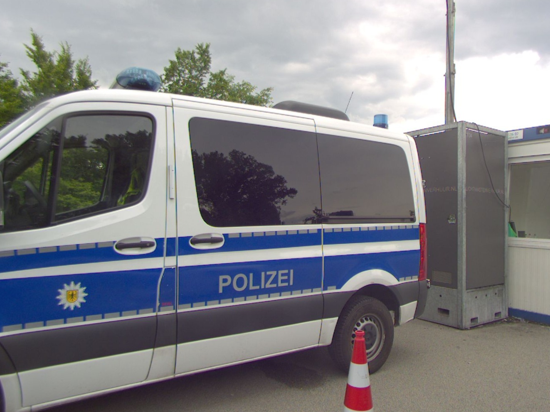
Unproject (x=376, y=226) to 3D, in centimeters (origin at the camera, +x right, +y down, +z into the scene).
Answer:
(97, 19, 387)

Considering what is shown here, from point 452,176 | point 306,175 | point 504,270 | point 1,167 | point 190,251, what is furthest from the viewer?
point 504,270

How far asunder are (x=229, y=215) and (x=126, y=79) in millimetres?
2262

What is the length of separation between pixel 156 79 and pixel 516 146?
553 centimetres

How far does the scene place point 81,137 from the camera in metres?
4.10

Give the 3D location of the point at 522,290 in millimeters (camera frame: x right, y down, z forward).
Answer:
(3693, 1215, 5987)

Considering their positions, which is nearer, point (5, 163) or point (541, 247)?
point (5, 163)

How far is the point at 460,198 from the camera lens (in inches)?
215

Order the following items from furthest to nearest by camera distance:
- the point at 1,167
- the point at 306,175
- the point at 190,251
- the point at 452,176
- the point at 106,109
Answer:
the point at 452,176
the point at 1,167
the point at 306,175
the point at 190,251
the point at 106,109

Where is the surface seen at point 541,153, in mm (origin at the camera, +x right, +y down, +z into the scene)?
(3848, -722, 5814)

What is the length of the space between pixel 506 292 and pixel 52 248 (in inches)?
244

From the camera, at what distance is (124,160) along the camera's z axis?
14.1 ft

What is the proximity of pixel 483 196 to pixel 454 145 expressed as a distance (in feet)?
2.90

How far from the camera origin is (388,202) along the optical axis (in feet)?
13.3

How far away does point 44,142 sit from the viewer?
3.90 meters

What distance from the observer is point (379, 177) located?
4052 millimetres

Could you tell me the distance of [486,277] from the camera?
586cm

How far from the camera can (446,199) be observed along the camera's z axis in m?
5.55

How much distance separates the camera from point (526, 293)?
5.94 meters

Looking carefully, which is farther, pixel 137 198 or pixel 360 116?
pixel 360 116

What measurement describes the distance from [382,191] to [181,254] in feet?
6.82

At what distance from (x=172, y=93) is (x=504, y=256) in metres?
5.53

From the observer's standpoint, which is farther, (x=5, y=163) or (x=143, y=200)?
(x=5, y=163)
